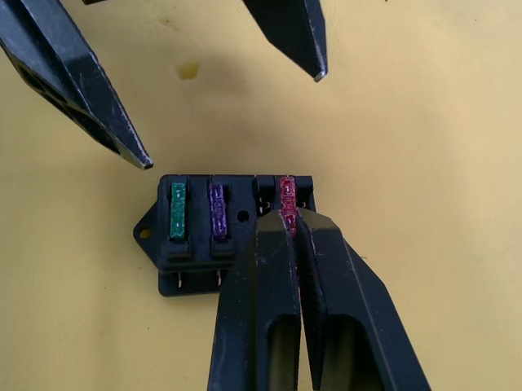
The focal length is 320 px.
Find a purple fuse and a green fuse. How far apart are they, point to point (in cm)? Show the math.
Purple fuse: at (216, 191), depth ~ 12.2 cm
Green fuse: at (178, 189), depth ~ 12.0 cm
Gap across the image ~ 1.4 cm
Depth gap = 12.2 - 12.0 = 0.2 cm
Straight-line distance = sqrt(gap across the image**2 + depth gap**2) = sqrt(1.4**2 + 0.2**2) = 1.4 cm
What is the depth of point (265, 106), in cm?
16.4
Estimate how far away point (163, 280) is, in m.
0.12
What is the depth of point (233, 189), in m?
0.13
